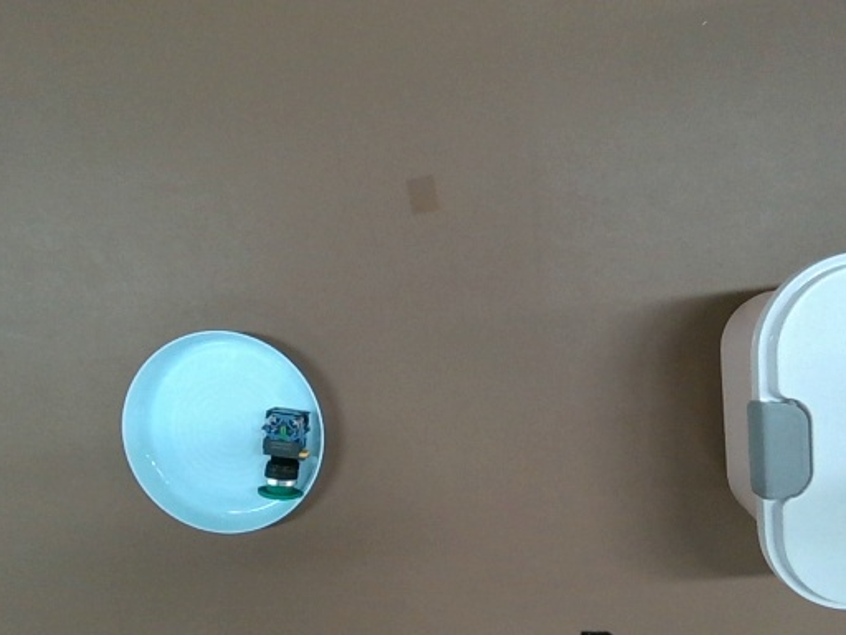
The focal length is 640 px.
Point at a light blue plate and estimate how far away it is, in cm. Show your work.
Pixel: (200, 397)
Edge pixels: (223, 331), (223, 531)
Size in pixels = 531 - 331 = 200 px
Real size ≈ 18.3 cm
Depth = focal length * real size / size in pixels = 640 * 18.3 / 200 = 58.6 cm
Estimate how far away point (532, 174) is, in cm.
53.8
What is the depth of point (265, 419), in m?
0.581
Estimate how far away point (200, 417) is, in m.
0.585
